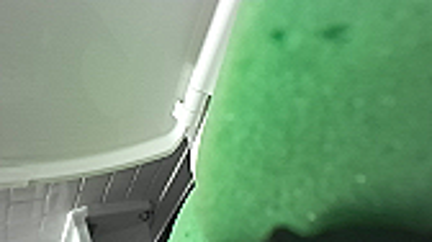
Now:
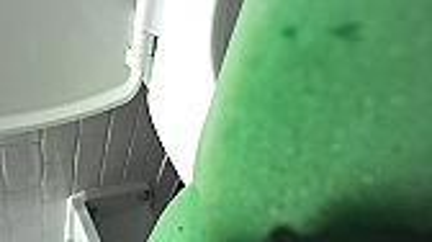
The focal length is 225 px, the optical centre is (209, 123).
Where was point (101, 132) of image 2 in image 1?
hidden
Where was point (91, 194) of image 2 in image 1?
[92, 210]
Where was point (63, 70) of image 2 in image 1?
[107, 113]
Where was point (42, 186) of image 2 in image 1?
[46, 199]
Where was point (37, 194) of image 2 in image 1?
[39, 206]
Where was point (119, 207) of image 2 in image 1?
[118, 225]
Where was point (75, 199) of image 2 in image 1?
[76, 214]
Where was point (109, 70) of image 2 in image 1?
[153, 119]
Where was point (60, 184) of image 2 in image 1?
[63, 197]
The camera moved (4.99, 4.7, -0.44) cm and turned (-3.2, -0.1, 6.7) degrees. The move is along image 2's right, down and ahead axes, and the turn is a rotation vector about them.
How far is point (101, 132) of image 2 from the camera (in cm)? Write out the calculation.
Match in image 1: hidden, so can't triangulate
Estimated depth: about 65.1 cm
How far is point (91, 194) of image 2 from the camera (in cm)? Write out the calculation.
Match in image 1: (92, 210)
Lens distortion: small
With the camera's turn undone = (92, 210) rotated by (3.2, 0.1, -6.7) degrees = (105, 208)
Disparity in x = 105 - 91 = 14 px
Pixels from centre = 105 - 209 = -104 px
Depth = (focal length * move right - pixels from centre * move ahead) / disparity = (225 * 4.99 - (-104) * (-0.44)) / 14 = (1122.75 - 45.76) / 14 = 1076.99 / 14 = 76.9 cm
